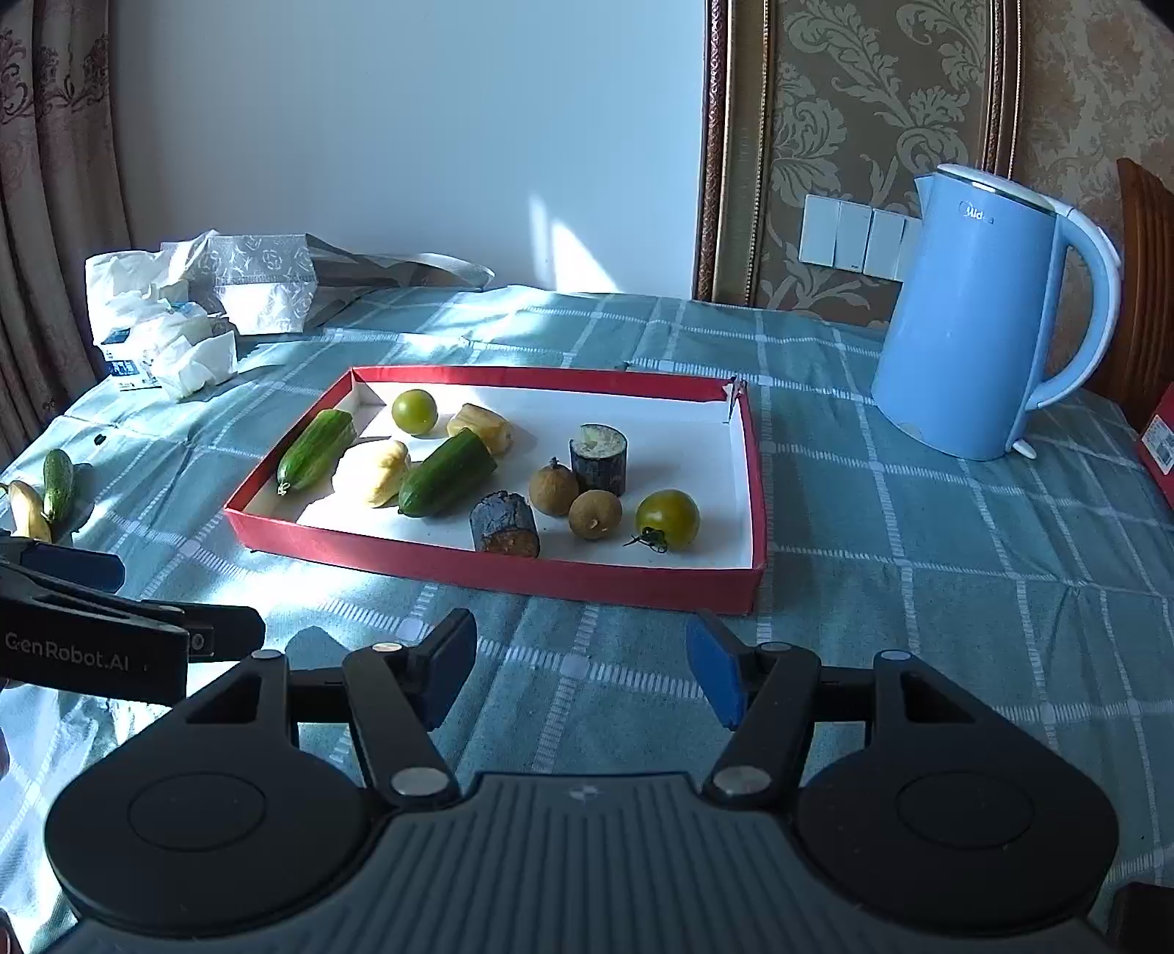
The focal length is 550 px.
To keep a tool well away from the brown round fruit @ (596, 511), on which side of the blue kettle should it wait, right or left in the image?

right

If you counted objects on each side of the photo's vertical midline, which side's count, left or right, would include the blue kettle?

right

If the photo is rotated 90 degrees clockwise, which ends up farther right: the blue kettle or the brown round fruit @ (596, 511)?

the blue kettle

